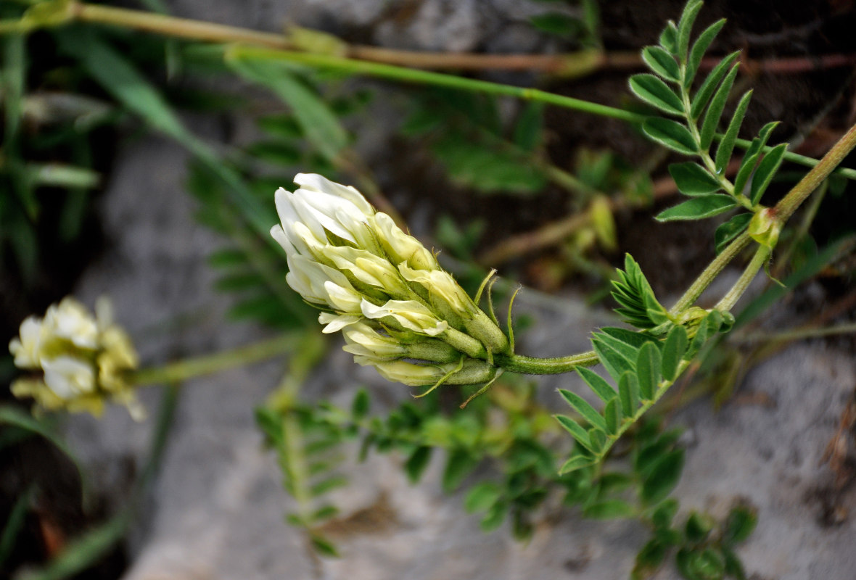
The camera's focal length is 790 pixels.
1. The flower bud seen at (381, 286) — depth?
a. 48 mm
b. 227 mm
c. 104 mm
c.
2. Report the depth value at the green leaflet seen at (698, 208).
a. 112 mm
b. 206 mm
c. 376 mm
a.
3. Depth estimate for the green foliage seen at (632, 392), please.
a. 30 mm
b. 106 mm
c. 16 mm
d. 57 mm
b.
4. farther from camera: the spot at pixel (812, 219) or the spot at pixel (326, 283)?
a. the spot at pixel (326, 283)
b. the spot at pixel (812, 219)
b.
